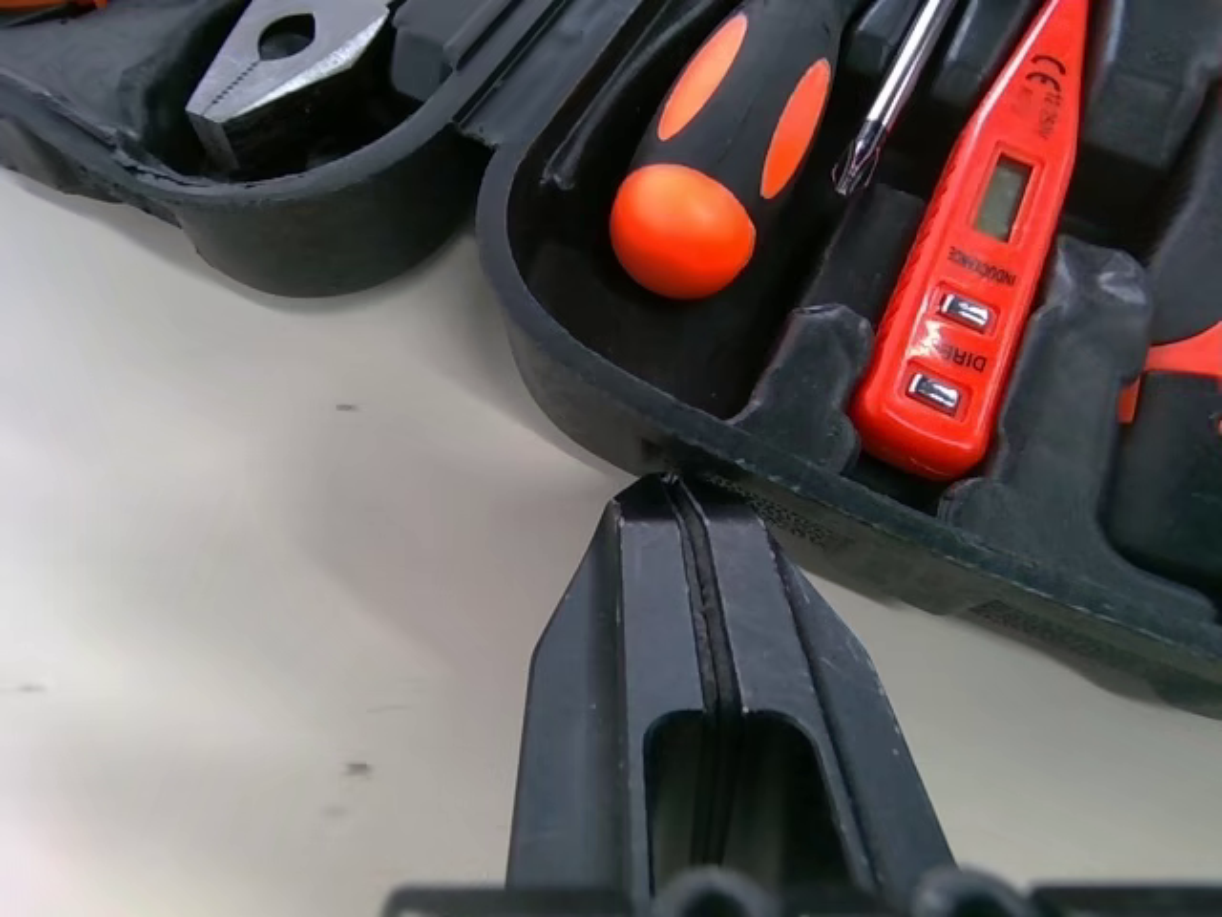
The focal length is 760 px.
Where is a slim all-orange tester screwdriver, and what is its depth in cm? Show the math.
Position in the image: (927, 405)
Edge pixels: (927, 212), (1047, 252)
Size in pixels = sqrt((1047 - 927)^2 + (252 - 212)^2) = 126 px
Actual size ≈ 1.8 cm
Depth = focal length * actual size / size in pixels = 760 * 1.8 / 126 = 10.9 cm
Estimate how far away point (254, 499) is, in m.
0.106
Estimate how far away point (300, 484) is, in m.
0.107
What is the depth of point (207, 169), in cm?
10.7
